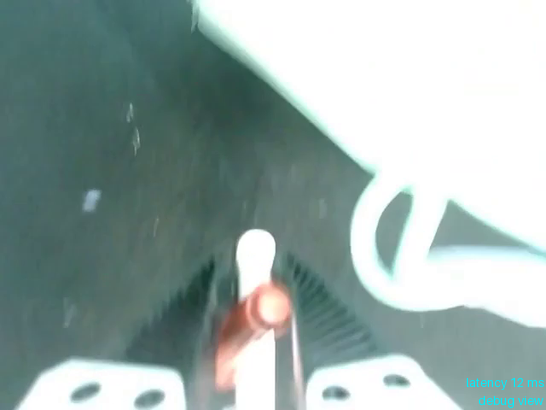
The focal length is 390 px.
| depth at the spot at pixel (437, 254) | 22.4 centimetres |
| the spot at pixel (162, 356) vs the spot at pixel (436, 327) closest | the spot at pixel (162, 356) |
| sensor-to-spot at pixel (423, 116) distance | 21.8 centimetres |
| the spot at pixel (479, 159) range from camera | 22.5 centimetres |
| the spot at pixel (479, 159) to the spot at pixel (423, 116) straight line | 4.3 centimetres |
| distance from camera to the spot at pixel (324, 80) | 20.5 centimetres |
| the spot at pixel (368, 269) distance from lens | 21.7 centimetres |
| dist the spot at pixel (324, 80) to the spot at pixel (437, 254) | 11.8 centimetres |
